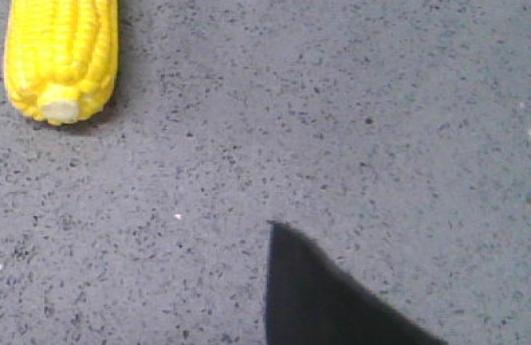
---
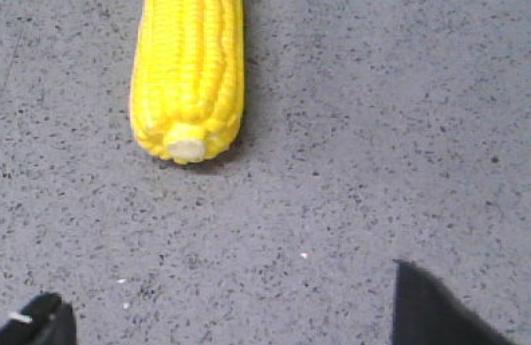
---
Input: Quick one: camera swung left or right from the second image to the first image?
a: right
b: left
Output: a
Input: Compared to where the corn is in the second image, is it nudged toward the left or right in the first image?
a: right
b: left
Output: b
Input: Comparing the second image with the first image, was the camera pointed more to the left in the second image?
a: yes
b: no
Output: a
